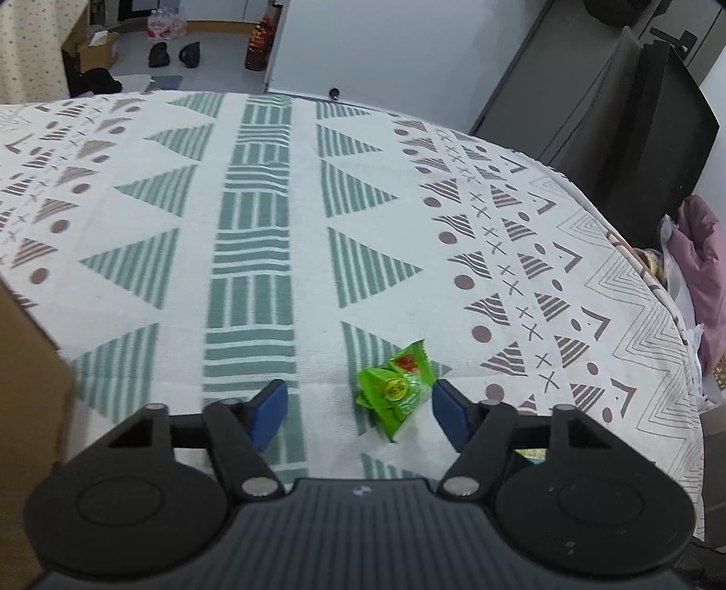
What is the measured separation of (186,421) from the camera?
0.085 meters

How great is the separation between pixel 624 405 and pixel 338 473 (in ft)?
0.910

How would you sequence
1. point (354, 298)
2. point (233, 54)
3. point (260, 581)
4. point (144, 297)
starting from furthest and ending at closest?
point (233, 54) > point (354, 298) > point (144, 297) > point (260, 581)

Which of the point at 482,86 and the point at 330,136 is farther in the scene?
the point at 482,86

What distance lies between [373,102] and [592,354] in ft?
4.333

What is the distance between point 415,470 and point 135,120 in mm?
410

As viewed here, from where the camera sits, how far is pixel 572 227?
1.213 ft

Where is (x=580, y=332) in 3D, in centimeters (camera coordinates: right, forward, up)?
(20.6, 27.6, -3.4)

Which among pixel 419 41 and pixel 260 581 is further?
pixel 419 41

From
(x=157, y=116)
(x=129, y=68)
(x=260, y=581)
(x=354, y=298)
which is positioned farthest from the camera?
(x=129, y=68)

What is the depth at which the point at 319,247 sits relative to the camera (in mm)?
245

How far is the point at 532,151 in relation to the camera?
3.470 ft

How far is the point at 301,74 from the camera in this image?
1114mm

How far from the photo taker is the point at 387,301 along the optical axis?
23.5 cm

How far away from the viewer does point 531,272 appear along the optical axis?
30.2 cm

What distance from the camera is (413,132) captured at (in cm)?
39.3

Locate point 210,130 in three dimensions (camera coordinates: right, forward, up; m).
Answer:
(-0.155, 0.296, 0.169)

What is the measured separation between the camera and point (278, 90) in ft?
3.793

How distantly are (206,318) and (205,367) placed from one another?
32 mm

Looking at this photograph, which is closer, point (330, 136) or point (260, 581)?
point (260, 581)

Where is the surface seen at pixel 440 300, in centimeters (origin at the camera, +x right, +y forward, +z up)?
(5.7, 24.9, -0.4)

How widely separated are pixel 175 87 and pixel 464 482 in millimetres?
1638

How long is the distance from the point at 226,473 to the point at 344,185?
26.8 cm
